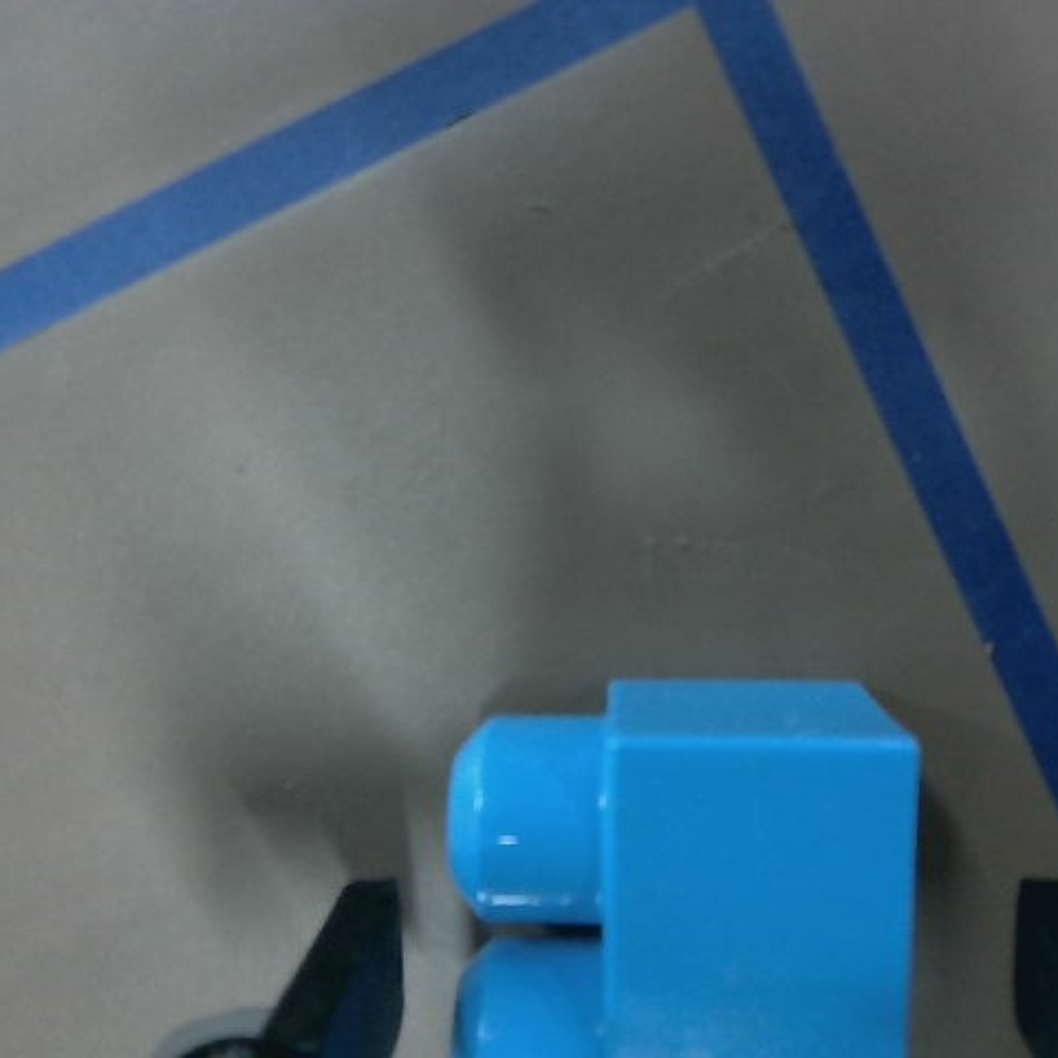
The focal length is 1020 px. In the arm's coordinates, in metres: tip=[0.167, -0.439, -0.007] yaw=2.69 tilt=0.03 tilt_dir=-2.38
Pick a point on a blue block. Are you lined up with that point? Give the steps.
Blue block: pixel (721, 821)
Going straight down, the gripper lands at: (715, 898)
Error right in the image ~ -0.002 m
Error up in the image ~ 0.026 m
Image right, in the arm's axes = (cos(yaw), sin(yaw)) = (cos(2.69), sin(2.69)) = (-0.900, 0.436)
Image up, in the arm's axes = (-sin(yaw), cos(yaw)) = (-0.436, -0.900)
Move = error right * image right + error up * image up = -0.002 * (-0.900, 0.436) + 0.026 * (-0.436, -0.900) = (-0.010, -0.024) m
Goal = tip + move = (0.167, -0.439) + (-0.010, -0.024) = (0.157, -0.463) m
Distance to move = sqrt((-0.010)**2 + (-0.024)**2) = 0.026 m
Lined up (within 0.02 m)? 0.026 >= 0.02, so no
